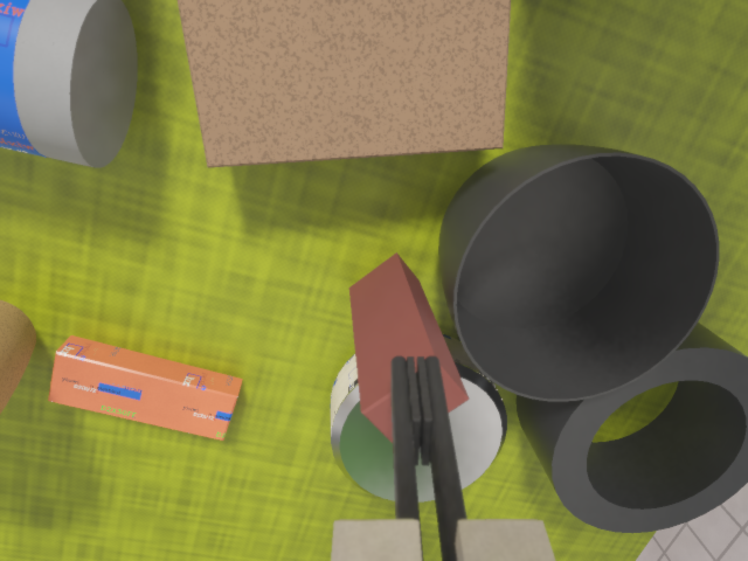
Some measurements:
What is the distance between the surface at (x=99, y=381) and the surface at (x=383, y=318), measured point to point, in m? 0.139 metres
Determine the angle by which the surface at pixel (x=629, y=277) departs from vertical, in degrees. 9°
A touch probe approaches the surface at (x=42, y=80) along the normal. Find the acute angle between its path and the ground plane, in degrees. 87°
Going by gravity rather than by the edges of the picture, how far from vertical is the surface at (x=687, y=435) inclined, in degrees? 0°
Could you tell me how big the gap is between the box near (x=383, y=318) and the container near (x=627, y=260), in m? 0.005 metres
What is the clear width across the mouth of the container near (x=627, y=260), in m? 0.097 metres
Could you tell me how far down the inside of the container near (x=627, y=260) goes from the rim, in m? 0.051 metres
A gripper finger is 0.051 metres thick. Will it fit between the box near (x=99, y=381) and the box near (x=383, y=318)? yes
